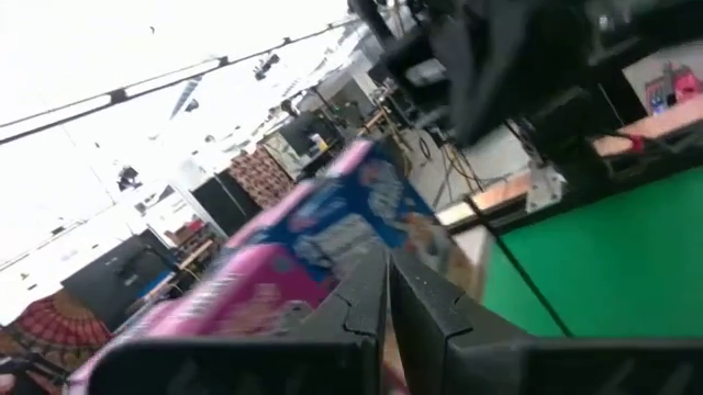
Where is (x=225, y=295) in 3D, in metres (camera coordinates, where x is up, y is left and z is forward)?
(-0.037, 0.050, 0.138)

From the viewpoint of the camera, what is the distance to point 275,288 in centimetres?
15.2

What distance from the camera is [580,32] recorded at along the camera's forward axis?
0.576 ft

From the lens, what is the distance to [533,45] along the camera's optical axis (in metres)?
0.177

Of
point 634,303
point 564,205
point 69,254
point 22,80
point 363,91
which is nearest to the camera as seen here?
point 634,303

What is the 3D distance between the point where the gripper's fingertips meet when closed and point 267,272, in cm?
6.6

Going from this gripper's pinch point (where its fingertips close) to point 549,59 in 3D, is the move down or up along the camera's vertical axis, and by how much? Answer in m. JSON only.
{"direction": "up", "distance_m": 0.092}

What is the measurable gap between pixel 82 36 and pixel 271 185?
3.084 meters

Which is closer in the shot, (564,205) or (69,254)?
(564,205)

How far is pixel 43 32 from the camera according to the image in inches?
104.29

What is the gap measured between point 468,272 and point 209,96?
510.8 centimetres

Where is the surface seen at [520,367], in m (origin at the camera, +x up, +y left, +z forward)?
(-0.017, -0.017, 0.036)

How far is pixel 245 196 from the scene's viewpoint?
5.409m

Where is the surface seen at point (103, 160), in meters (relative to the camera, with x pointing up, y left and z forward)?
(0.473, 2.955, 4.155)

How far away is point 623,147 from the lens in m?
0.485

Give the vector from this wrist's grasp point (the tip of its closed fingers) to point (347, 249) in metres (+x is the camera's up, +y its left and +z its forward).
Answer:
(-0.009, 0.014, 0.096)

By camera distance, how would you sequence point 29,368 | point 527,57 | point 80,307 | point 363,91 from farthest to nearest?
point 363,91
point 80,307
point 29,368
point 527,57

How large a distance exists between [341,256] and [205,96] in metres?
5.104

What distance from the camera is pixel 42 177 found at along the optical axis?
3.636 m

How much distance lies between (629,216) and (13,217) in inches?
188.84

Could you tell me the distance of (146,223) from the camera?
446.9 cm

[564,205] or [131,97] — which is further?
[131,97]

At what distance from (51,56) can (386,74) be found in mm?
3648

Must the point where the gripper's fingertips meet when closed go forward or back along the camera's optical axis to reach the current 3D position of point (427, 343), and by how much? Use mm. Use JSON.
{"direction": "back", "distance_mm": 43}

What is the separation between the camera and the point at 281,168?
565.3 cm

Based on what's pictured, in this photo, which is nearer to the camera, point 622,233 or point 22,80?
point 622,233

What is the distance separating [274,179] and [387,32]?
4875 mm
